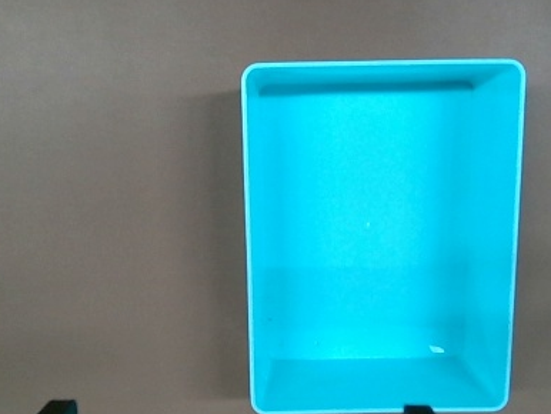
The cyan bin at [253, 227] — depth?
~0.497m
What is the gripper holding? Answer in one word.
Nothing
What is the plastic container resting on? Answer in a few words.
A plain flat surface
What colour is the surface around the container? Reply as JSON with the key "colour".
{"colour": "brown"}
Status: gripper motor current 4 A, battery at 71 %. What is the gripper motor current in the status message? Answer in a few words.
4 A
